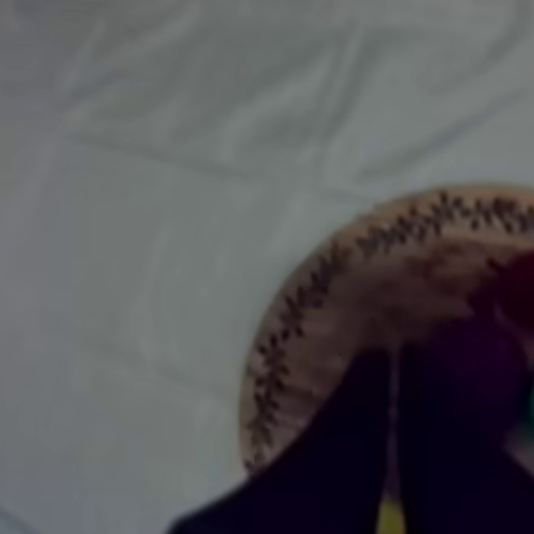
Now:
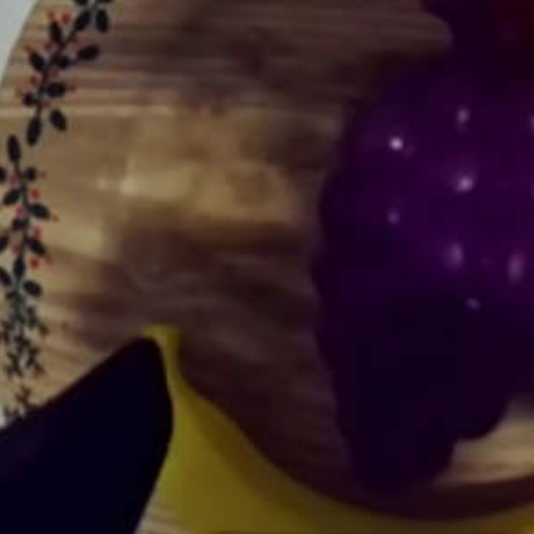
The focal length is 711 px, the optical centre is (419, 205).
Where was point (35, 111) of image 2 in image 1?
[286, 325]
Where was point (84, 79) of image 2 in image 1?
[313, 314]
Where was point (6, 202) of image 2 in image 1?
[265, 364]
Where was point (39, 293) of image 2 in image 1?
[276, 407]
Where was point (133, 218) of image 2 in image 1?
[331, 380]
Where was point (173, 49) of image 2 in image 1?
[358, 307]
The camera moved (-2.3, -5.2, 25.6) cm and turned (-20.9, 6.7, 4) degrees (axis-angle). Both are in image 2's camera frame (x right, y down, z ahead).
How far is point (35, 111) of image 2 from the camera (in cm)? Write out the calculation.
Same point in image 1: (286, 325)
Lens distortion: too large to triangulate
Estimated depth ≈ 19.8 cm
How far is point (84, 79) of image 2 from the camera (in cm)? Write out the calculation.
Same point in image 1: (313, 314)
Lens distortion: too large to triangulate
Estimated depth ≈ 19.6 cm
